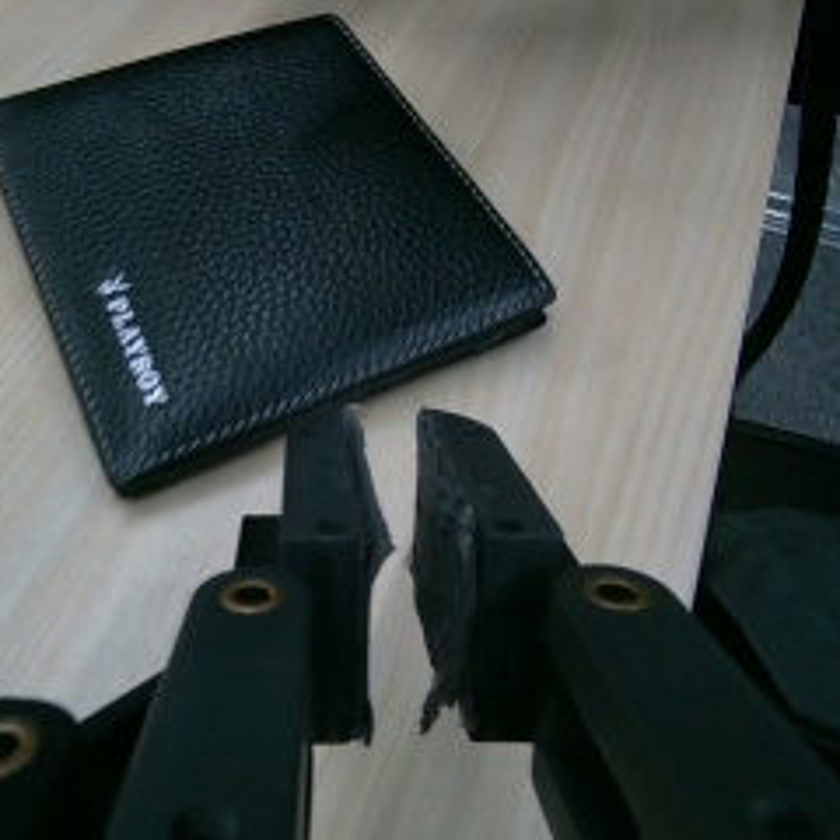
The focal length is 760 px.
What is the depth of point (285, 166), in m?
0.178
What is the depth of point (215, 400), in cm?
14.6
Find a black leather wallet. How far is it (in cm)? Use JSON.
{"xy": [278, 257], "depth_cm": 16.4}
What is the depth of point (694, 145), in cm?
21.2
